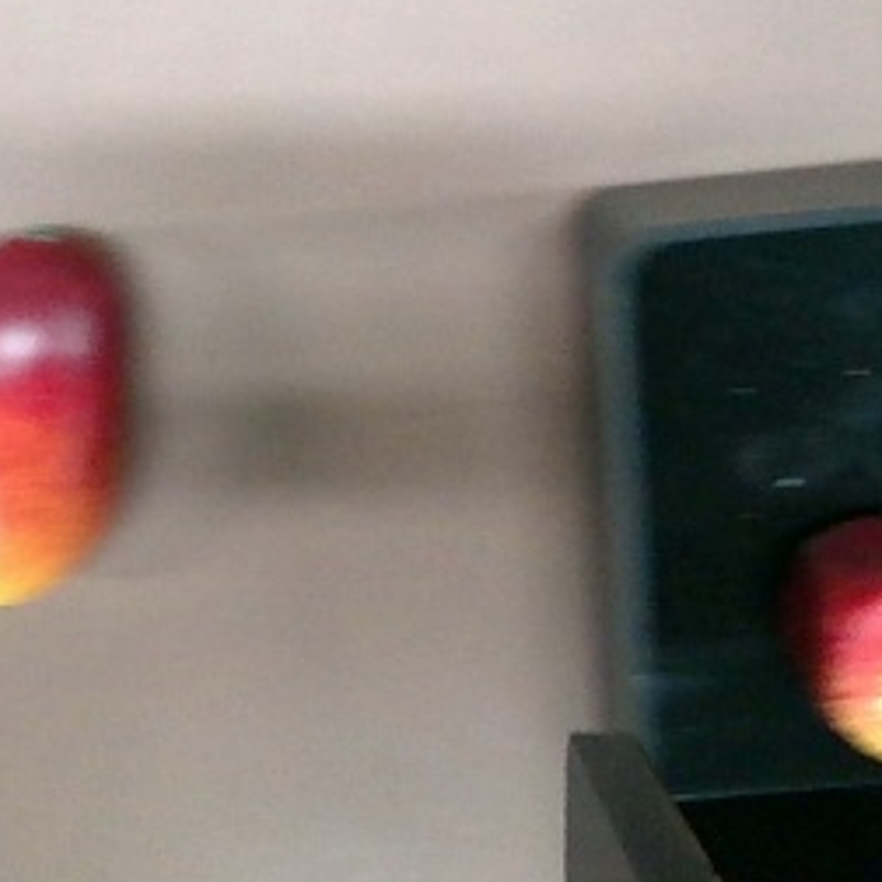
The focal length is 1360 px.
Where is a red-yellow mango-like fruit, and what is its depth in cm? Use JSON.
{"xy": [15, 421], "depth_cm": 38.9}
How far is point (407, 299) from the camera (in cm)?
43.6
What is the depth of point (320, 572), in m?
0.457
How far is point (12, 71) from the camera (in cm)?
42.2
